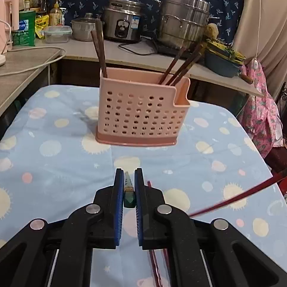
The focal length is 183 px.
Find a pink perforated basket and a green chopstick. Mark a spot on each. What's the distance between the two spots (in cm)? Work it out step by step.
Pink perforated basket: at (140, 114), depth ≈ 34.8 cm
Green chopstick: at (128, 196), depth ≈ 10.9 cm
Gap across the image ≈ 6.9 cm
Depth gap = 34.8 - 10.9 = 23.9 cm
Straight-line distance = √(gap across the image² + depth gap²) = √(6.9² + 23.9²) = 24.9 cm
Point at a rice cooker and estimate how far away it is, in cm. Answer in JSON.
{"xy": [123, 22], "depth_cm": 87.9}
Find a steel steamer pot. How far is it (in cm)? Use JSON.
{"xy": [185, 19], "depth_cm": 78.2}
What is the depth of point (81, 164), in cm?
32.8
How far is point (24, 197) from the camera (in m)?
0.249
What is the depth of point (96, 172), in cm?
32.1
